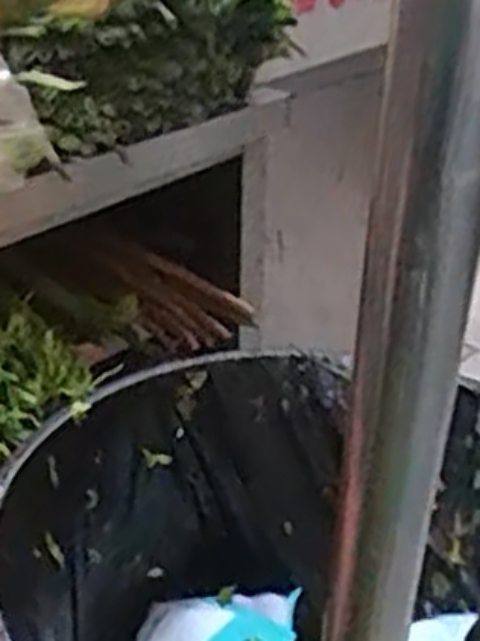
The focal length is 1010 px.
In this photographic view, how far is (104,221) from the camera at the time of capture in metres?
1.561

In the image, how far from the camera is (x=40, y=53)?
1.209 meters

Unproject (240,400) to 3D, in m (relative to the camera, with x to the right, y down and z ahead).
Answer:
(0.000, 0.074, 0.950)

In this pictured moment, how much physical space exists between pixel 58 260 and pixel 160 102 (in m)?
0.338

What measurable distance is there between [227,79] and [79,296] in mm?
403

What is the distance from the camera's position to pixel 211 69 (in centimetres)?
138.0

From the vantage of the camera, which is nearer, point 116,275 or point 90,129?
point 90,129

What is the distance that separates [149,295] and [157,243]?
0.421 feet

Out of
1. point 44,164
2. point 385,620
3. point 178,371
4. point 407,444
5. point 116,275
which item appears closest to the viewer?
point 407,444

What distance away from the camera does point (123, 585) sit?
0.964m

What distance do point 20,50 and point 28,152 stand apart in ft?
0.452

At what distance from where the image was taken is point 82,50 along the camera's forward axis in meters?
1.206

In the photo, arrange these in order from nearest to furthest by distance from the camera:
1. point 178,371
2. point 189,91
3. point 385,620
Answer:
point 385,620 → point 178,371 → point 189,91

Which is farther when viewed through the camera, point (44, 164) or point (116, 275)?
point (116, 275)

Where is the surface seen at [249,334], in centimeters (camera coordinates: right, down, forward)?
(1.4, 2.2, 153.2)

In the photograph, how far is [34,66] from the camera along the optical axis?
1.204 meters

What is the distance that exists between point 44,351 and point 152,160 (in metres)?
0.375

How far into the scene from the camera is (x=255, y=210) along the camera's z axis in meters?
1.845

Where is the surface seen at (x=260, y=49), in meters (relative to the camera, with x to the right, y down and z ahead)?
(0.028, -0.380, 1.431)

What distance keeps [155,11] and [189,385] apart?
0.523m

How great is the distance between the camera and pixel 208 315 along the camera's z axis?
1.527 metres

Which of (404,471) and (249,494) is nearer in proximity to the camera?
(404,471)

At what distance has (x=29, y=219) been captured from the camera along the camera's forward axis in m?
1.263
